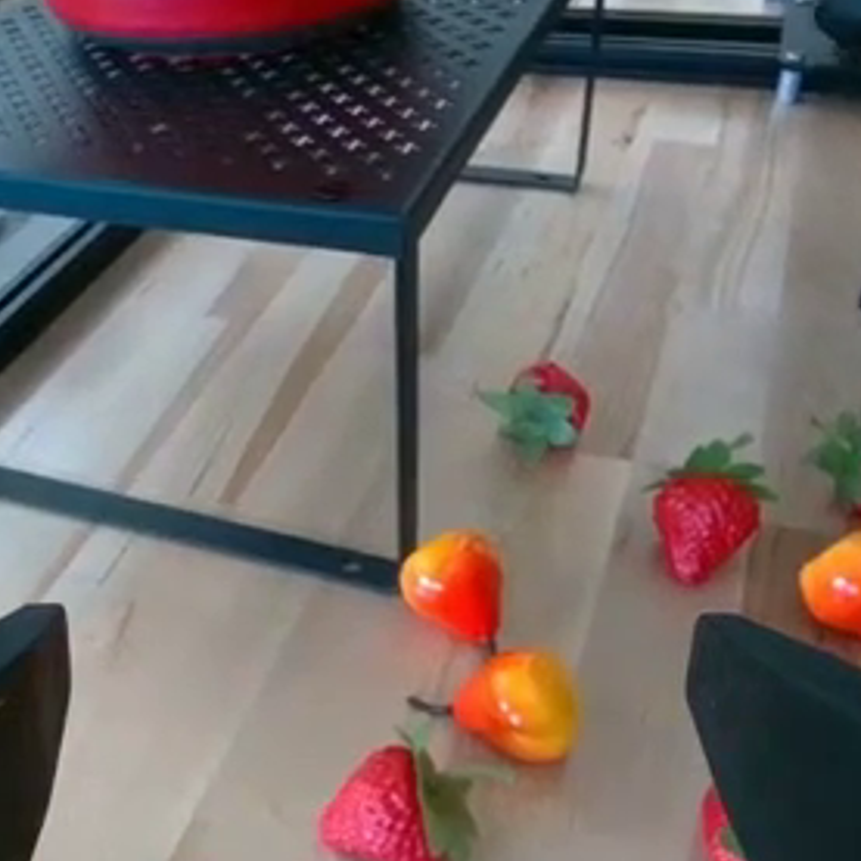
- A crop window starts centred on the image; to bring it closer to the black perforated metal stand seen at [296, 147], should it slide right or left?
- Left
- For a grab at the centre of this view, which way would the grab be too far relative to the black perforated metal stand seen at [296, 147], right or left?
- Right
